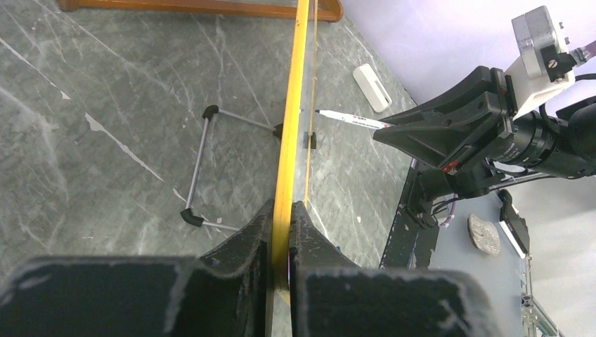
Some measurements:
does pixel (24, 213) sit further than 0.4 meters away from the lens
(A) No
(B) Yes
A
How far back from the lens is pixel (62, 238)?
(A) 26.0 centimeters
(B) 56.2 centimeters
A
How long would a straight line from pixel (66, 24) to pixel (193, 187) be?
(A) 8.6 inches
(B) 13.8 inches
A
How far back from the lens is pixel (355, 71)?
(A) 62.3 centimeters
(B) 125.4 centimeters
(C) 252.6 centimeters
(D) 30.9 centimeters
A
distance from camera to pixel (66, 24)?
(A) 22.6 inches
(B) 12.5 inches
B
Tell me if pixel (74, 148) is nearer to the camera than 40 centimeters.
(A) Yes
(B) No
A
